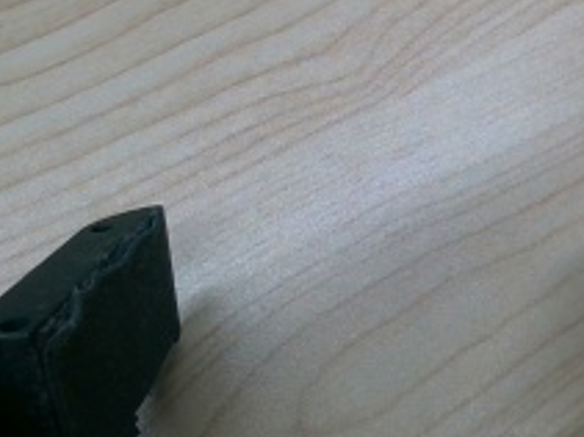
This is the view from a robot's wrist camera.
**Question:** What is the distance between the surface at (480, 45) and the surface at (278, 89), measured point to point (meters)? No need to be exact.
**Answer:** About 0.04 m.

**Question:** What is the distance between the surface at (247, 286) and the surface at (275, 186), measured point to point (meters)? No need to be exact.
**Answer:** About 0.02 m.

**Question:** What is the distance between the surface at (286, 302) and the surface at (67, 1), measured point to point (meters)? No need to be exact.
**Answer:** About 0.09 m.

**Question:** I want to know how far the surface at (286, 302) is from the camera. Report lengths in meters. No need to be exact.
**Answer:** About 0.10 m.

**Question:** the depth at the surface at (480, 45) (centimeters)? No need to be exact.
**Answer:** About 13 cm.

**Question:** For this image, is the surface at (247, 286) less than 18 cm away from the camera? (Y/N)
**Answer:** Y.

